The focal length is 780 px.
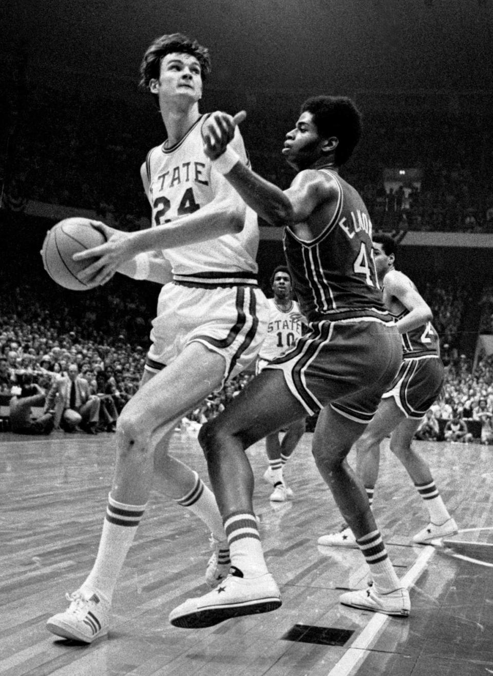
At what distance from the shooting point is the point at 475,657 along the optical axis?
2.82 m

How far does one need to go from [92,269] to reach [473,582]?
8.98ft

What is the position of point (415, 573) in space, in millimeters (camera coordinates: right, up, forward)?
(934, -1306, 4297)

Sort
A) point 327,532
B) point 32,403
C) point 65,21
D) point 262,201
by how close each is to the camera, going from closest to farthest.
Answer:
point 262,201, point 327,532, point 32,403, point 65,21

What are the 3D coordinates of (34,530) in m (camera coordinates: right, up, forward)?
(-1.35, -1.23, 4.96)

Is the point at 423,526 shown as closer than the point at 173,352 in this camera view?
No

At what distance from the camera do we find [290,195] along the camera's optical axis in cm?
279

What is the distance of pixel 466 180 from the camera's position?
32031 mm

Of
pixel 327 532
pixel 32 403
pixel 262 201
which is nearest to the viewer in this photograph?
pixel 262 201

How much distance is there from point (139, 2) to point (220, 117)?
24.6m

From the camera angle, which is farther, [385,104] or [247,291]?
[385,104]

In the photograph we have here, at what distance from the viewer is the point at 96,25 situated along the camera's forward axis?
26266mm

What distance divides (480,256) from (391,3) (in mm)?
10666

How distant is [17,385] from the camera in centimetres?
1375

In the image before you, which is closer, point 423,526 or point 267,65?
point 423,526

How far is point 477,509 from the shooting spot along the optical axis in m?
7.30

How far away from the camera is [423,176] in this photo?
32656 mm

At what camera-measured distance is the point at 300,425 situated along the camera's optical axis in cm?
782

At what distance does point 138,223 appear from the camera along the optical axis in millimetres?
28984

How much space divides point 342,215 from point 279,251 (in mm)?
28342

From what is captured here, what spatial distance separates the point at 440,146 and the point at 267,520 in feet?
97.0

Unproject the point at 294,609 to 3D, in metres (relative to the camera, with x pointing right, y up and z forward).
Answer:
(0.21, -1.18, 3.37)

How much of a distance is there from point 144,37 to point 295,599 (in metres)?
26.9
